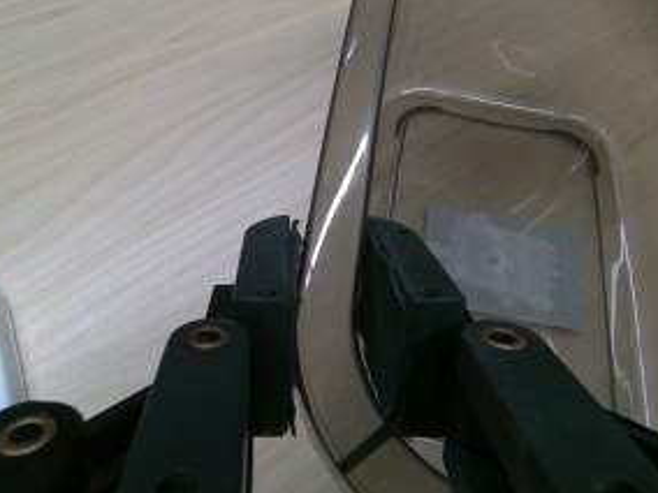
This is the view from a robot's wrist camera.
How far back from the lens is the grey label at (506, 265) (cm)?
Seen from the camera, the grey label at (506, 265) lies at a depth of 23.9 cm.
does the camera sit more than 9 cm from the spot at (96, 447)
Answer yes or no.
No
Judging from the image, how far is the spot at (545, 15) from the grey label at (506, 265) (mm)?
In the real scene, the spot at (545, 15) and the grey label at (506, 265) are separated by 182 mm, point to point.
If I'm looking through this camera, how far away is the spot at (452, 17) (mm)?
Relative to the camera, the spot at (452, 17) sits at a depth of 315 mm.
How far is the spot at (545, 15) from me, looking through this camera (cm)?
The camera is separated from the spot at (545, 15) by 32.2 cm.
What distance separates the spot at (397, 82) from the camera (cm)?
In this image, the depth of the spot at (397, 82) is roughly 28.6 cm.
